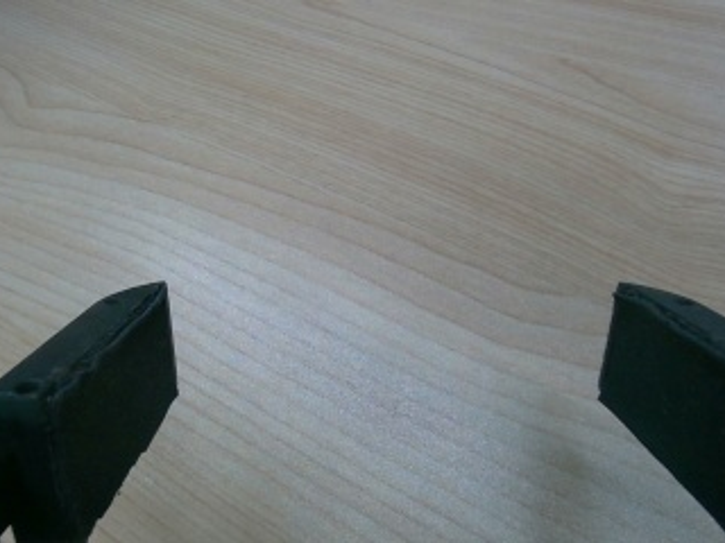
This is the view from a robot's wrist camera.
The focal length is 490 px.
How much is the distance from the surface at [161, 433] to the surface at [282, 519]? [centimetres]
Approximately 3.9 centimetres.
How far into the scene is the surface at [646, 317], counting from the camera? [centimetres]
8.2 centimetres, roughly.
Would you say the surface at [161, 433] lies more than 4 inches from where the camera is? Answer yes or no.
Yes.
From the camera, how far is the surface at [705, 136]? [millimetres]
Looks like 162 millimetres.
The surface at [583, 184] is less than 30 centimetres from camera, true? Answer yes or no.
Yes.
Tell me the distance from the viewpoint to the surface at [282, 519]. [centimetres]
Maybe 11.5 centimetres.
